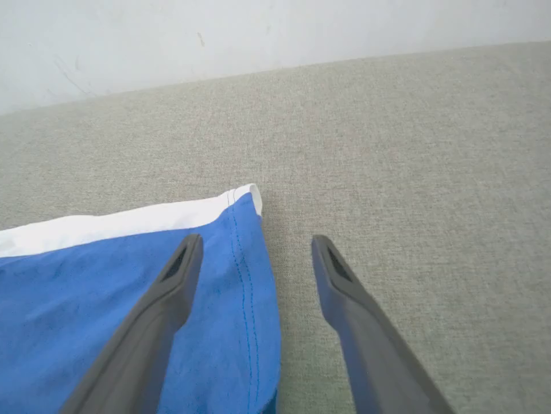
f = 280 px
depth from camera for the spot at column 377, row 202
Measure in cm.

Looking through the camera, the spot at column 377, row 202 is about 18.5 cm away.

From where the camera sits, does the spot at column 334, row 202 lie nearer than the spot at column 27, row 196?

yes

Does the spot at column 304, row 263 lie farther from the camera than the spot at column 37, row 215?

no

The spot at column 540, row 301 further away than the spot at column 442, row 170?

no

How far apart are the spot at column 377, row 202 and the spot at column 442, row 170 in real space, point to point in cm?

The spot at column 377, row 202 and the spot at column 442, row 170 sit about 5.4 cm from each other.

